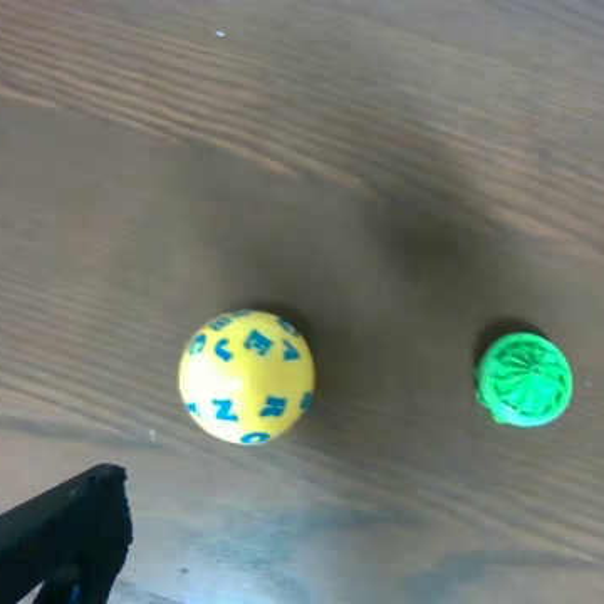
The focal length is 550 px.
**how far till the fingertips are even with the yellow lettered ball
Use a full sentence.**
The yellow lettered ball lies ahead of the gripper tips, along the gripper axis, by 13.9 cm.

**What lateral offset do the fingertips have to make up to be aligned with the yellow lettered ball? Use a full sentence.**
Compared with the fingertips, the yellow lettered ball sits off to the side by 6.1 cm left.

